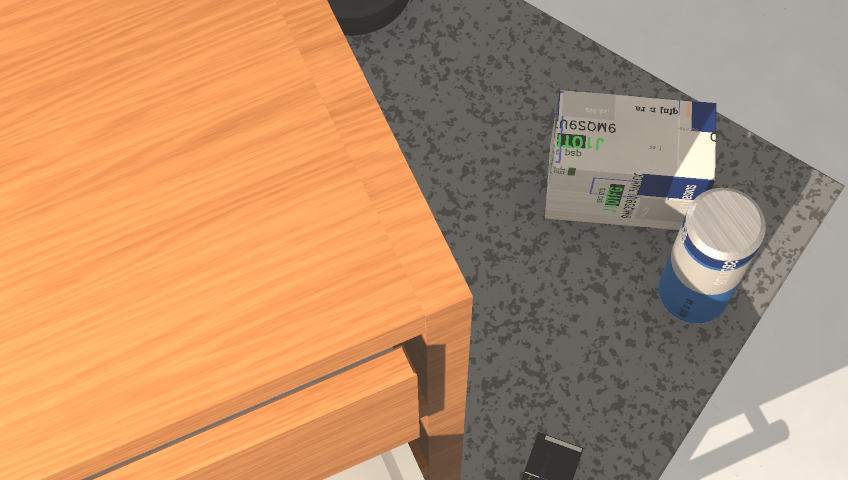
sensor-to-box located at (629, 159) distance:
101.2 cm.
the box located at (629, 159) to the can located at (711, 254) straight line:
10.6 cm.
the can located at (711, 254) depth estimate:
94.1 cm.
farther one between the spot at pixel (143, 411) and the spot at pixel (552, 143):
The spot at pixel (552, 143).
